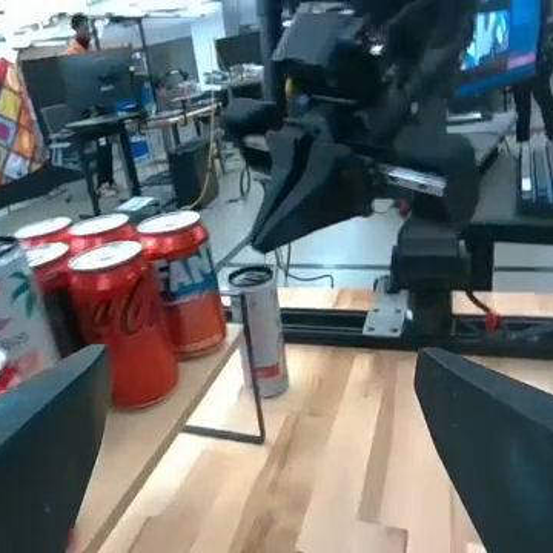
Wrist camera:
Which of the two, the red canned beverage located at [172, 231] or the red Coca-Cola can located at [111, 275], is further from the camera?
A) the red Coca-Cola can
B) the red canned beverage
B
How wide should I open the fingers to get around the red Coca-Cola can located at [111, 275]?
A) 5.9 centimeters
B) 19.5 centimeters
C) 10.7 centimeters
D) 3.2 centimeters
A
